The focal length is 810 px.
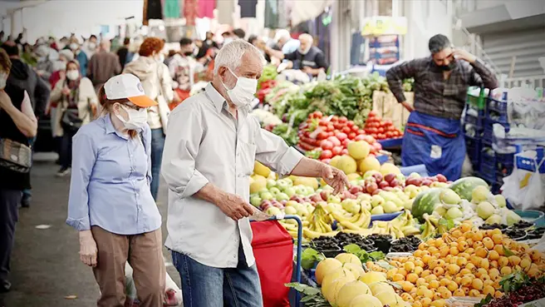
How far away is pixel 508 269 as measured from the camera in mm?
4527

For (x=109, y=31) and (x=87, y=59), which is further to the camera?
(x=87, y=59)

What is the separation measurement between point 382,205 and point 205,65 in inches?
483

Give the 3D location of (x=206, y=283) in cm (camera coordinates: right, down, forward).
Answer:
(-32, 63, 394)

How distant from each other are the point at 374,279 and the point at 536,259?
888 mm

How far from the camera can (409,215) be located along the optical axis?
651 cm

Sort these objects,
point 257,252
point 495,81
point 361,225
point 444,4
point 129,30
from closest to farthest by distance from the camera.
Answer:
point 257,252 → point 361,225 → point 495,81 → point 444,4 → point 129,30

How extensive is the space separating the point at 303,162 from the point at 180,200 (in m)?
0.76

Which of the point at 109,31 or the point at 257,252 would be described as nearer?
the point at 257,252

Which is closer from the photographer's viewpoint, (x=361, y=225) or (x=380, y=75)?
(x=361, y=225)

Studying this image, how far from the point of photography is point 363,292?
169 inches

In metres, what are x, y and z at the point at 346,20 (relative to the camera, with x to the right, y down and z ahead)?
(2.13, -3.84, 23.53)

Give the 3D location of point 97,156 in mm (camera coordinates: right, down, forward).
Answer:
(-1060, 20, 4930)

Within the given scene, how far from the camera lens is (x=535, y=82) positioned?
20.8 feet

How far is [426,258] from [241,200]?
1.53m

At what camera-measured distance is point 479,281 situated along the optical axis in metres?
4.39

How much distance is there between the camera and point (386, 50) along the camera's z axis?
15852 mm

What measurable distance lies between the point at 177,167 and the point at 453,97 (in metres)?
5.93

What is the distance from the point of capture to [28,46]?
14.6 meters

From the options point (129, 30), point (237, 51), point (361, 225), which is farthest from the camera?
point (129, 30)

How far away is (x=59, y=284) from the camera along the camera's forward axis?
7.75 m

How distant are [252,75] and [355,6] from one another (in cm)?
1698

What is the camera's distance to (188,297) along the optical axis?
13.3 feet
